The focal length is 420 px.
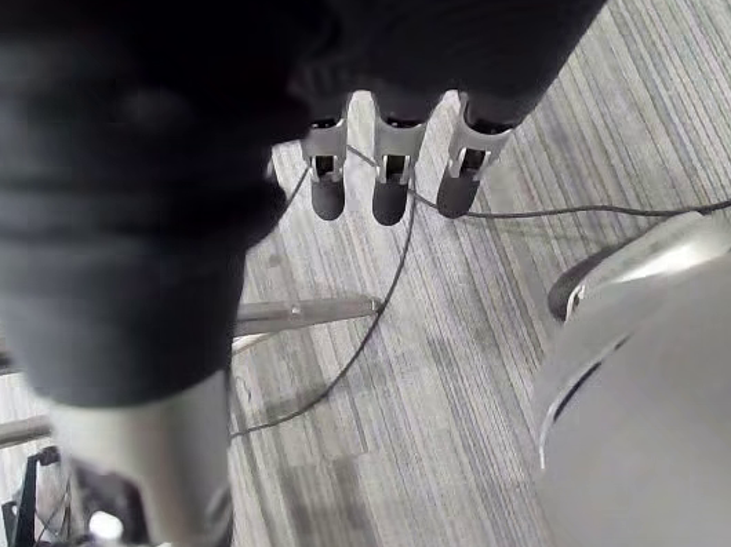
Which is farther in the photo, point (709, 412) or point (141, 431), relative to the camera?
point (709, 412)

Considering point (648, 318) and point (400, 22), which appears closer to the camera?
point (400, 22)

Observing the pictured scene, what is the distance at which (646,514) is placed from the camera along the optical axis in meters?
0.130

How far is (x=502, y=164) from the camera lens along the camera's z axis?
0.606 metres

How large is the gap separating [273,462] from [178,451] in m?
0.802

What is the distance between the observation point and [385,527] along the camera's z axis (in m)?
0.669

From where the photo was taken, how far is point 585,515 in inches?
5.93

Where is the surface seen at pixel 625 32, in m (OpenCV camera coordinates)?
(0.312, -0.291, 0.548)

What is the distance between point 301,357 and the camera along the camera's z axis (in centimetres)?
75.5

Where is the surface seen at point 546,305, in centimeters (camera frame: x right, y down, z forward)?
(23.7, 4.3, 57.5)

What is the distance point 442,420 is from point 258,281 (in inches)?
16.57

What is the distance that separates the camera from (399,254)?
2.200 feet

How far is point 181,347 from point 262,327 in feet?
1.255

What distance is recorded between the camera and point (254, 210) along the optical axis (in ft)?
0.187

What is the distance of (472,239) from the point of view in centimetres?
61.9

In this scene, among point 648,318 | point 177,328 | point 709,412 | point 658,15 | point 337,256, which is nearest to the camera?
point 177,328

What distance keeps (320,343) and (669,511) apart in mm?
637

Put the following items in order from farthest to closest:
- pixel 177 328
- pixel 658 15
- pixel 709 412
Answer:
pixel 658 15 > pixel 709 412 > pixel 177 328

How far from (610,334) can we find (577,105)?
1.519 feet

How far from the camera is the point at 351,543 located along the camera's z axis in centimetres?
69.6

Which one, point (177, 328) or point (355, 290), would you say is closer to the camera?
point (177, 328)

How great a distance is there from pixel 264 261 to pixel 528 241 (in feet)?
1.528

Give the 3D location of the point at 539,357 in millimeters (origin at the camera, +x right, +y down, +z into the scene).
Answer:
(230, 112, 574)
